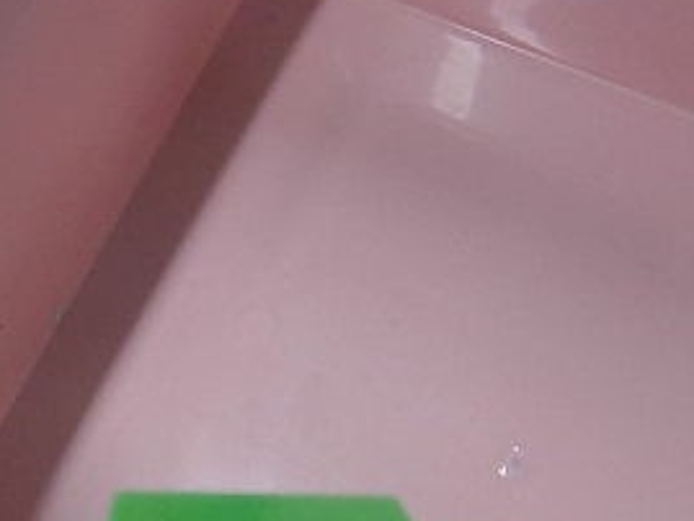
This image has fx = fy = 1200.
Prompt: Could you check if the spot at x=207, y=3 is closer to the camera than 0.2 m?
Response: no

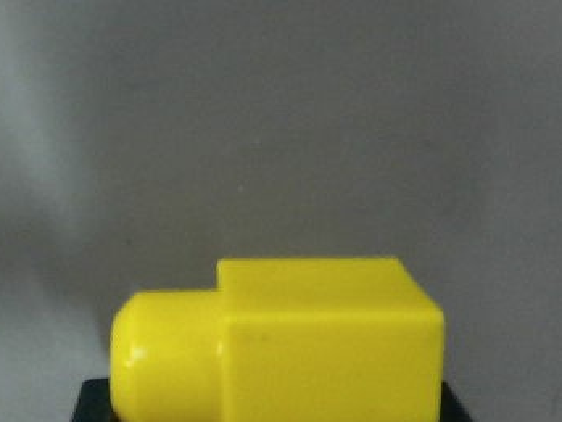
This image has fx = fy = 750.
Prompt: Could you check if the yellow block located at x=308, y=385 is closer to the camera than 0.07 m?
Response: no

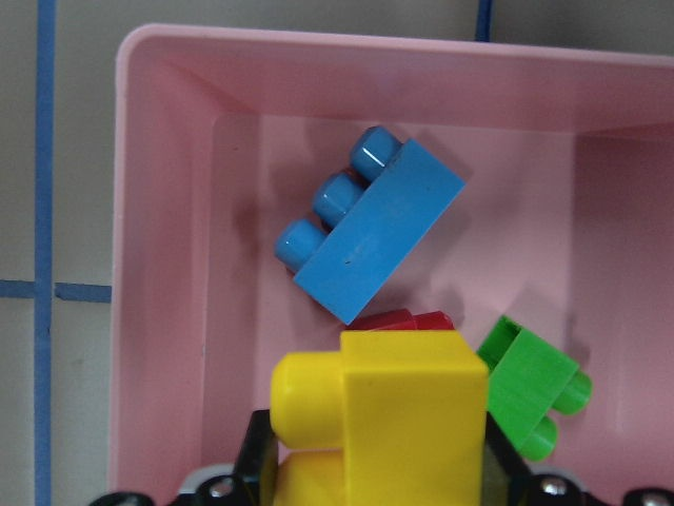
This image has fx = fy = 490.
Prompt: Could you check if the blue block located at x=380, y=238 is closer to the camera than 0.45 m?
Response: yes

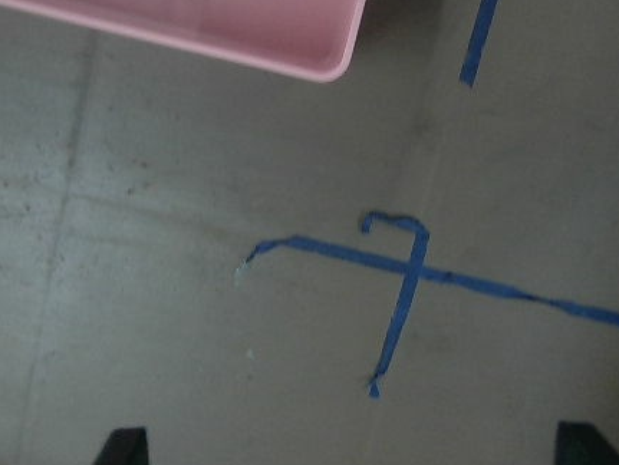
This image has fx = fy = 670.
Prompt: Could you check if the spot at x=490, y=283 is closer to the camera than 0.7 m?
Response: yes

